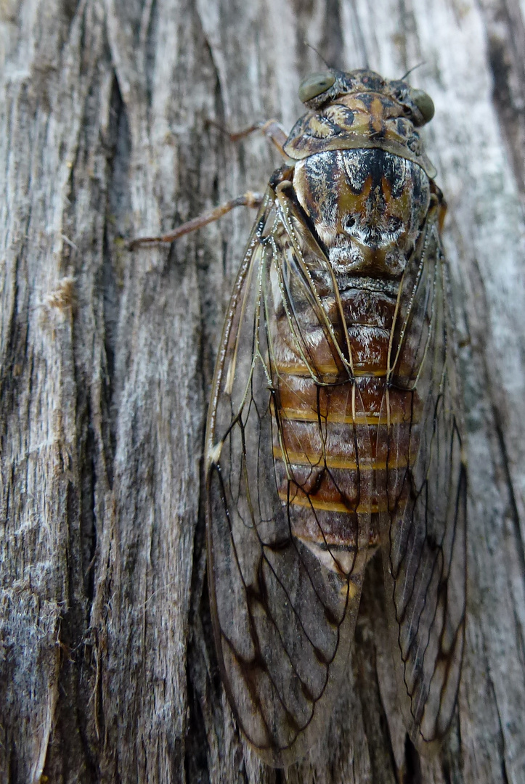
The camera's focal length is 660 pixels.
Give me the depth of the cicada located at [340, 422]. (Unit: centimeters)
4.0 cm
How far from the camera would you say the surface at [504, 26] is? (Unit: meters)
0.058 m
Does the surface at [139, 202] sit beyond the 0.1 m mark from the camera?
nope
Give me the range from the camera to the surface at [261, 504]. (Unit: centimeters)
4.0 cm
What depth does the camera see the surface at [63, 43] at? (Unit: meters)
0.050 m
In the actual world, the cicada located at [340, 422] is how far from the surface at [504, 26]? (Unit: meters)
0.042 m
